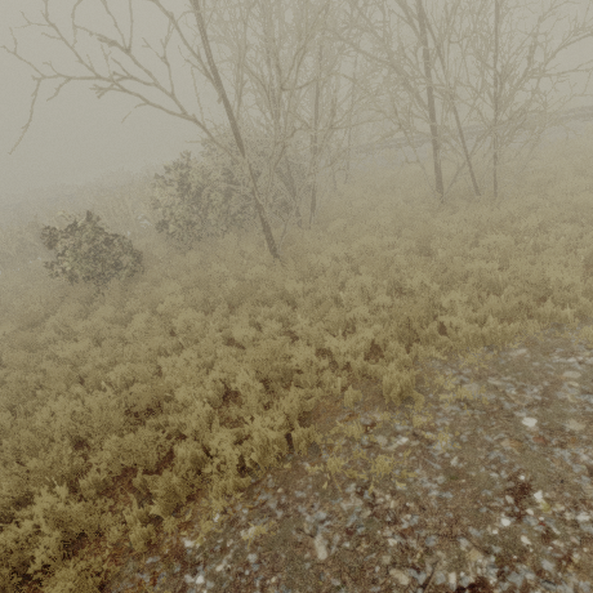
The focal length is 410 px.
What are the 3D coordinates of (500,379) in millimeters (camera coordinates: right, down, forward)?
(2822, 1161, 5595)

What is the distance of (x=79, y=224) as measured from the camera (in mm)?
11102

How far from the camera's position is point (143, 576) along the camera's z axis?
164 inches

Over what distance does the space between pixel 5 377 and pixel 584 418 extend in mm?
10335

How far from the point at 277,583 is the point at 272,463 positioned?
1443mm

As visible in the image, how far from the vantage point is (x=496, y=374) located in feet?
18.7

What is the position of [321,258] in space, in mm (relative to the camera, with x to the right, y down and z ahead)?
(595, -858, 9737)

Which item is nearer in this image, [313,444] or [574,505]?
[574,505]

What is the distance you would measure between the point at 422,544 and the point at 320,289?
5.47 m

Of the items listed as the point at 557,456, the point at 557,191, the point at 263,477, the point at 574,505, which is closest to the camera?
the point at 574,505

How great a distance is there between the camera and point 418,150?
18.1 meters

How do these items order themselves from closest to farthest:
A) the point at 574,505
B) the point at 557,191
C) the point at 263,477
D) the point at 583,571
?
the point at 583,571 → the point at 574,505 → the point at 263,477 → the point at 557,191

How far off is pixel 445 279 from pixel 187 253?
320 inches

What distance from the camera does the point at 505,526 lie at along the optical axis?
3811mm

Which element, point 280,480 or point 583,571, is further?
point 280,480

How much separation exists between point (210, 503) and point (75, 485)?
2.15 metres

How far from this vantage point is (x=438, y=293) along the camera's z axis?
704 cm

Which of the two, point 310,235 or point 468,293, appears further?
point 310,235

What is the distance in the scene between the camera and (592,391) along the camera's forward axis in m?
5.05

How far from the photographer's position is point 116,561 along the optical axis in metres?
4.41

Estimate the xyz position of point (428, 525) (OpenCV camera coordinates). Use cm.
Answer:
(133, 231, 399)

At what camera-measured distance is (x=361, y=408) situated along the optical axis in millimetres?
5708
